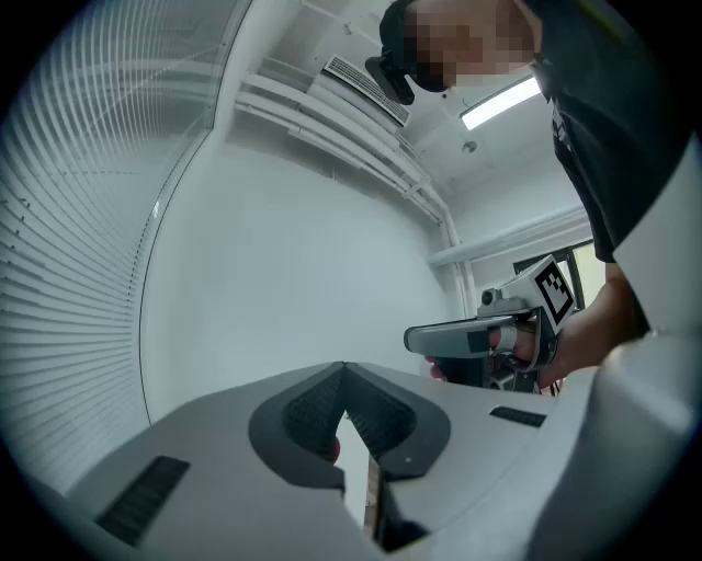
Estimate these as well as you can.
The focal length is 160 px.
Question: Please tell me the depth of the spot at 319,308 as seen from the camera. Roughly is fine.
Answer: approx. 1.18 m

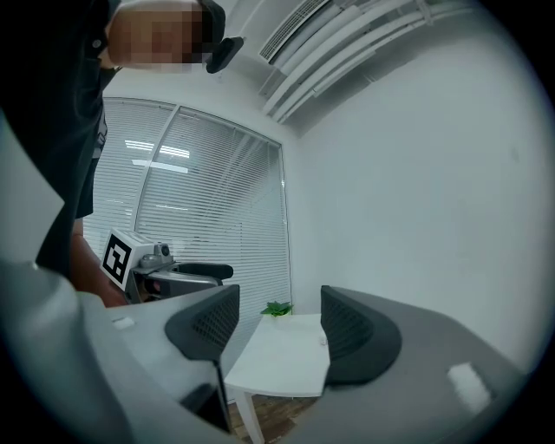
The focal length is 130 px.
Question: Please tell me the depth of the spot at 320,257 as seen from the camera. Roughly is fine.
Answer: approx. 1.19 m

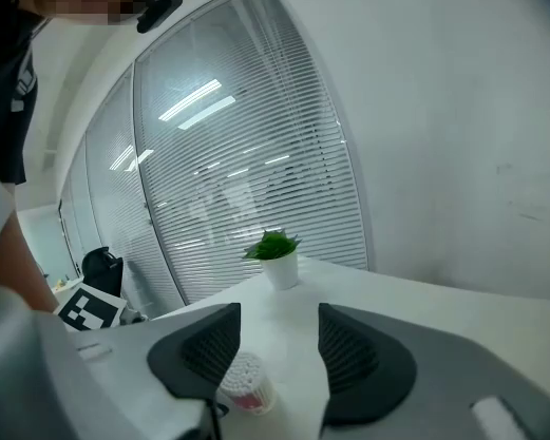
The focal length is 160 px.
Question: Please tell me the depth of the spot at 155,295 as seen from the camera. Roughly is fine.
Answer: approx. 0.95 m

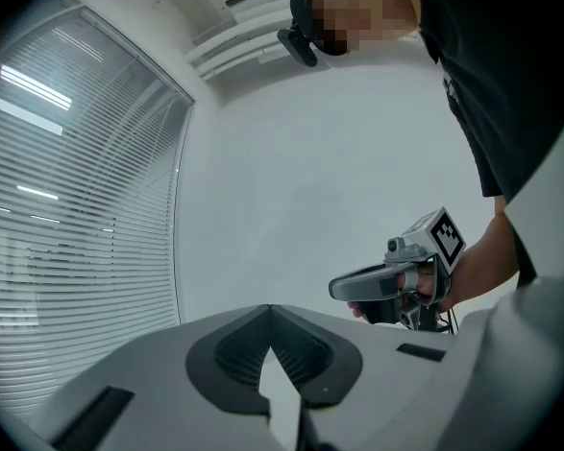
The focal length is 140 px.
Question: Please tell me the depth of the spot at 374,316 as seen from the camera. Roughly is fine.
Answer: approx. 0.17 m

